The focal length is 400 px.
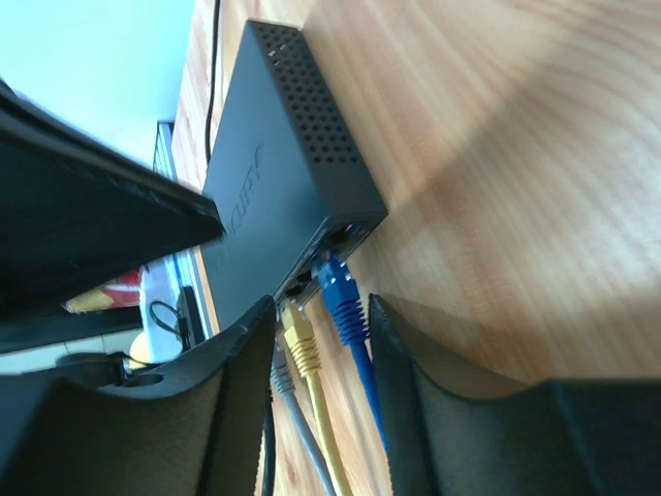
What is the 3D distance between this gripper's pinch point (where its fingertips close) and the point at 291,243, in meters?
0.02

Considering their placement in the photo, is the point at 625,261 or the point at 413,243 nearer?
the point at 625,261

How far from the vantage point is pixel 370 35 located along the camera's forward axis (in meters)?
0.14

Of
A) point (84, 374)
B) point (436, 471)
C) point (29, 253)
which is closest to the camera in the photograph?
point (436, 471)

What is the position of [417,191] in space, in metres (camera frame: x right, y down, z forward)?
(0.029, -0.017, 0.126)

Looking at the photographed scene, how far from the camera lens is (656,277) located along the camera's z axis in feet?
0.24

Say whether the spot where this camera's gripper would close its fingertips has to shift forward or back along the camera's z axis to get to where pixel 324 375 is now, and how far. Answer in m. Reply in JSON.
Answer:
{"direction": "forward", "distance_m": 0.043}

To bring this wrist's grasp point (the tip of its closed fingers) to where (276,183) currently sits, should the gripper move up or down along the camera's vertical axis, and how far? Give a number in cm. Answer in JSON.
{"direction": "up", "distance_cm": 4.5}

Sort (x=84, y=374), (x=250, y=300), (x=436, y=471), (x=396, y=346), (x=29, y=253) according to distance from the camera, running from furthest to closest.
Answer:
(x=84, y=374)
(x=250, y=300)
(x=29, y=253)
(x=396, y=346)
(x=436, y=471)

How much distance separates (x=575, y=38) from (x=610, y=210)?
1.42 inches

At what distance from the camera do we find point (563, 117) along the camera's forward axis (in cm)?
8.5

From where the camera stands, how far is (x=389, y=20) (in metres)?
0.13

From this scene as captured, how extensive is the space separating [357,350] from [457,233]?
0.06m

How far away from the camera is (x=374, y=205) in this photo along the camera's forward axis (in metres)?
0.14

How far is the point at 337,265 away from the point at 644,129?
95 millimetres

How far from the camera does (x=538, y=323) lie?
0.312 ft

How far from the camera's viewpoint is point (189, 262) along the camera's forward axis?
1.392ft

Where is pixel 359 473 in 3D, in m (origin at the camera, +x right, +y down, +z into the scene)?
(0.015, 0.100, 0.174)

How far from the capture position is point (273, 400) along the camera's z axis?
0.26 m

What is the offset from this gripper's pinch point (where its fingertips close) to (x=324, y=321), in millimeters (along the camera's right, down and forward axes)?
(1, 15, 37)

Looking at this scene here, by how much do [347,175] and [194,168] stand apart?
10.58 inches

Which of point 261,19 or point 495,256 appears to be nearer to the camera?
point 495,256

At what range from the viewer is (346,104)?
15.3cm

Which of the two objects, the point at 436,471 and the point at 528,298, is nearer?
the point at 436,471

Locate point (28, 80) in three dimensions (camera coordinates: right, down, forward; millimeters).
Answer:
(-292, -163, 388)

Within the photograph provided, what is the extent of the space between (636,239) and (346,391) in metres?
0.13

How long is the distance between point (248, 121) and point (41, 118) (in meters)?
0.07
